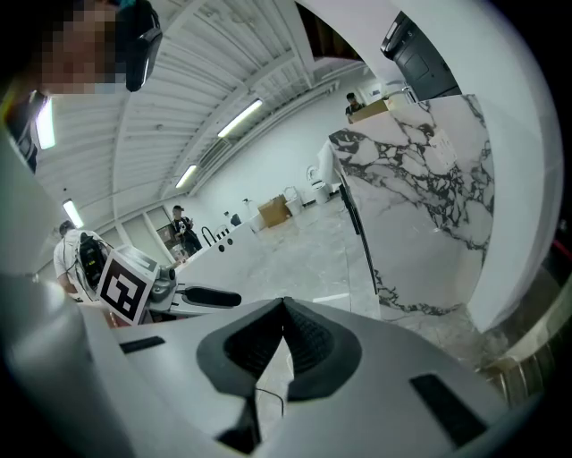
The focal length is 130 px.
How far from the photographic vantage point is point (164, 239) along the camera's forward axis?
3.624 metres

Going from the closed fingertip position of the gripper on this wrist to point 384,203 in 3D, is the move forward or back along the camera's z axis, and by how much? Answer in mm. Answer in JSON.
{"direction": "forward", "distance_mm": 167}

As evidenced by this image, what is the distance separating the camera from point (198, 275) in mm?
1412

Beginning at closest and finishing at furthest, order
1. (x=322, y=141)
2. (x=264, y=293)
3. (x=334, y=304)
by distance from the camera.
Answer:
(x=334, y=304), (x=264, y=293), (x=322, y=141)

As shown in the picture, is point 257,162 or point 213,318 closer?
point 213,318

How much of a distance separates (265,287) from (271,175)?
3.329 m

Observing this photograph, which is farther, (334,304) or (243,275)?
(243,275)

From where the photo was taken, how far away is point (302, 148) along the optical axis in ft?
10.597

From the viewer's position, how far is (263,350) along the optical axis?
0.074m

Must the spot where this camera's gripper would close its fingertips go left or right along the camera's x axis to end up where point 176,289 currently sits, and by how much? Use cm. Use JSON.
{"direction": "left", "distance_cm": 15.5}

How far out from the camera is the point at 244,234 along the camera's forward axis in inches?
89.66

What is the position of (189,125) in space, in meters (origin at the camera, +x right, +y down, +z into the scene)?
(-1.938, -2.171, 1.973)

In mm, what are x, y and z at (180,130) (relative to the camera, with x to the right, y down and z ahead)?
(-2103, -2045, 1897)

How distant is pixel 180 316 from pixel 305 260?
133.0cm

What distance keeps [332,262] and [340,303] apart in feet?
1.445

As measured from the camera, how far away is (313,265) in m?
1.253

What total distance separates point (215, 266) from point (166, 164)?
3.156 metres

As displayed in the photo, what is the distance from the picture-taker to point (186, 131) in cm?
204.4

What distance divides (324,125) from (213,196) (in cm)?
437.0

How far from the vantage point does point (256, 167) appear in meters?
3.784

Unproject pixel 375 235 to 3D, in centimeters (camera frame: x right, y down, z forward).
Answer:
(23.7, 0.9, 31.5)

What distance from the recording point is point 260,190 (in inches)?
159.74

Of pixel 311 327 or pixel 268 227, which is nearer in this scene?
pixel 311 327

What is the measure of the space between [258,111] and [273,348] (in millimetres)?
4120

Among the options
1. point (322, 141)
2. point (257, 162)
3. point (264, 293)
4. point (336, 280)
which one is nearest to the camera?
point (336, 280)

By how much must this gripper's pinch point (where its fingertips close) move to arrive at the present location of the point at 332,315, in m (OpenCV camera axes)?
(0.036, -0.003, -0.035)

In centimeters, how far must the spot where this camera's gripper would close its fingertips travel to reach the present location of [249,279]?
165.5
